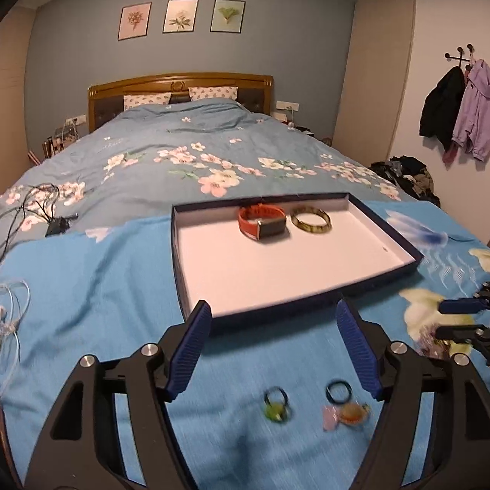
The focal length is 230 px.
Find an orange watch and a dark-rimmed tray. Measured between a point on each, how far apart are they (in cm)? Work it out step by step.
Orange watch: at (261, 223), depth ~ 29.0 cm
Dark-rimmed tray: at (384, 233), depth ~ 33.5 cm
Offset in the image plane ~ 18.8 cm
Depth offset = 33.5 - 29.0 = 4.5 cm
Straight-line distance = sqrt(offset in the image plane**2 + depth offset**2) = sqrt(18.8**2 + 4.5**2) = 19.3 cm
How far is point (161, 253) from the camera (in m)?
0.257
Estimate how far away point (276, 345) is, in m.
0.188
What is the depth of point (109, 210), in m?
0.409
